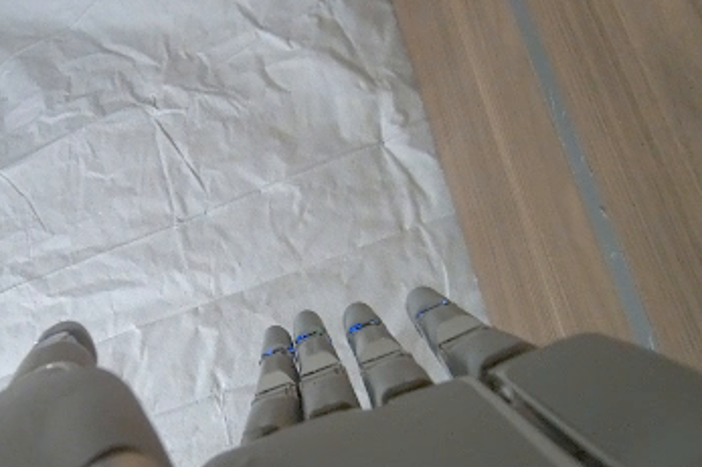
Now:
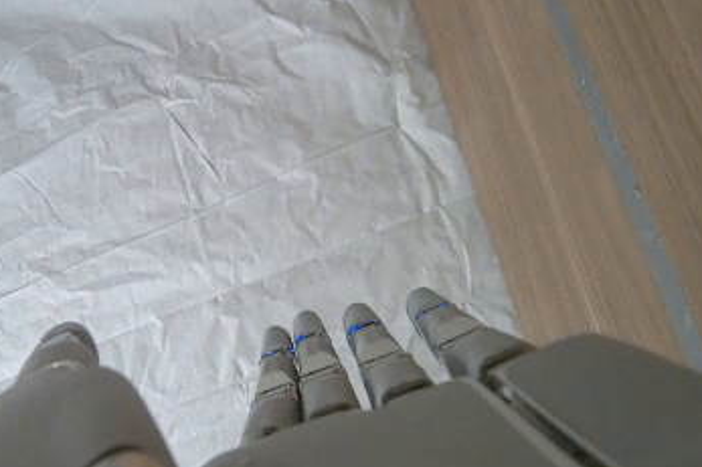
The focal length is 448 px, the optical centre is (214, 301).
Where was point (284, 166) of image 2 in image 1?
[268, 179]
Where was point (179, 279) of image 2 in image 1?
[159, 289]
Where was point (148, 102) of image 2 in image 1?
[136, 110]
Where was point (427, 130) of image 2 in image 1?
[410, 148]
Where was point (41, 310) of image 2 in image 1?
[20, 314]
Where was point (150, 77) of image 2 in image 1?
[139, 86]
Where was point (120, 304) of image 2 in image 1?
[100, 311]
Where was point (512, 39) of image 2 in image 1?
[488, 59]
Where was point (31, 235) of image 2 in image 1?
[14, 239]
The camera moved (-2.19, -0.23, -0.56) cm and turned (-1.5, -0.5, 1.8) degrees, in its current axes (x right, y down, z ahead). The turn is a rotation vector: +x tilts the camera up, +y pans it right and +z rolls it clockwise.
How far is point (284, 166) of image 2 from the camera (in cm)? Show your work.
Same point in image 1: (268, 179)
Lens distortion: small, but non-square pixels can throw off triangulation
Depth by eye ≈ 62.1 cm
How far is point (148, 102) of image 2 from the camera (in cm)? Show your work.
Same point in image 1: (136, 110)
Lens distortion: small, but non-square pixels can throw off triangulation
Depth by eye ≈ 70.3 cm
